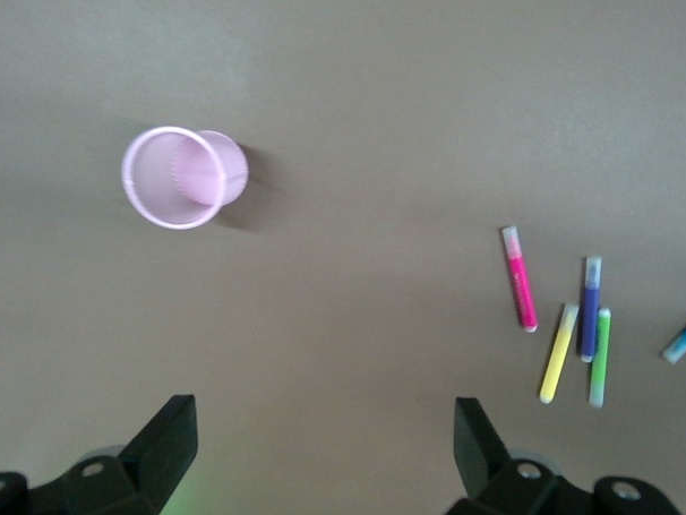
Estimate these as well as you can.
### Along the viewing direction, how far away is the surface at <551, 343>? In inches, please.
Approximately 20.7 inches

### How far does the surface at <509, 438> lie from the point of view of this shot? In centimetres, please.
Approximately 56.3 centimetres

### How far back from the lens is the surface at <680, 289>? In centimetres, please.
Approximately 50.3 centimetres

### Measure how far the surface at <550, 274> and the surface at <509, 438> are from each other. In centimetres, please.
Approximately 22.6 centimetres

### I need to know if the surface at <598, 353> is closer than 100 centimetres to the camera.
Yes

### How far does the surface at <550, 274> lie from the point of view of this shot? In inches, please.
Approximately 19.8 inches

